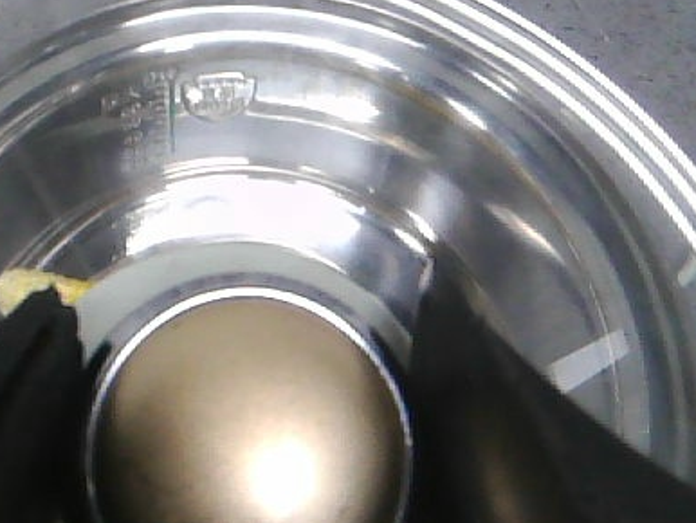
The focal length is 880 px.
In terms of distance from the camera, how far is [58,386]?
10.3cm

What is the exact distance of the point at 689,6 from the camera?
1.729 ft

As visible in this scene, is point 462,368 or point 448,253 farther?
point 448,253

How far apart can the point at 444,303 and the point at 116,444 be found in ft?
0.148

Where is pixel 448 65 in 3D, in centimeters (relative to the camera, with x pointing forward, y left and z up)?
(18.2, -2.1, 4.0)

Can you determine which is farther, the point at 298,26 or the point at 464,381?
the point at 298,26

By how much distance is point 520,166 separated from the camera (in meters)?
0.182

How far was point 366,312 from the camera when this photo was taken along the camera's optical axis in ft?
0.393

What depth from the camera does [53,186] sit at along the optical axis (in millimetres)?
176

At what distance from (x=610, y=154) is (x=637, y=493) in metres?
0.109

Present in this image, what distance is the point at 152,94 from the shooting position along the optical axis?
7.08 inches

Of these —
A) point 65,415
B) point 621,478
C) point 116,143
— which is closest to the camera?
point 621,478

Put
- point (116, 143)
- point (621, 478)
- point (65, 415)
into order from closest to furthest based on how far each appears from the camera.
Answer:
point (621, 478) → point (65, 415) → point (116, 143)

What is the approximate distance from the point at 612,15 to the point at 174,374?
0.471 meters

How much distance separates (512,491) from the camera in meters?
0.092

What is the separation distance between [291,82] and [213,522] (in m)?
0.108

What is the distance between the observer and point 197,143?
0.185 meters

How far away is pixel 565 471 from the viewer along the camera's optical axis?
83 millimetres

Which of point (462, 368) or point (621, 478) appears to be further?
point (462, 368)

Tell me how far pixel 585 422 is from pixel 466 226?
9.9cm

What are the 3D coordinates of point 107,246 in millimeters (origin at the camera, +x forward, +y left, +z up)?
(177, 49, 3)

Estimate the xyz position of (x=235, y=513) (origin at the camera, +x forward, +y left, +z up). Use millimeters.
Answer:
(101, 13, -28)
